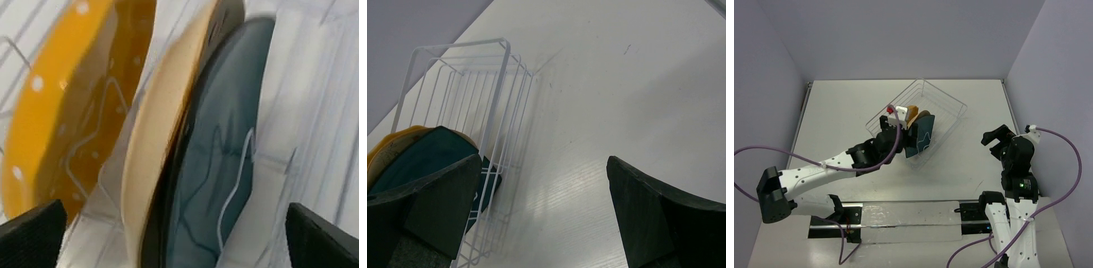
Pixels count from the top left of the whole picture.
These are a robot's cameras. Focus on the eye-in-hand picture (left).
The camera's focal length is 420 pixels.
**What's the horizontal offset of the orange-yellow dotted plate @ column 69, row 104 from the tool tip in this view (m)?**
For the orange-yellow dotted plate @ column 69, row 104: 0.058 m to the left.

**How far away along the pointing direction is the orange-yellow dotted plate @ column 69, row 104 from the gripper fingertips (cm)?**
About 7.9 cm.

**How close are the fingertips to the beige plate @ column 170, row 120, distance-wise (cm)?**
Approximately 5.3 cm.

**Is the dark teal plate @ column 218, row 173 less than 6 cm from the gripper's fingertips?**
no

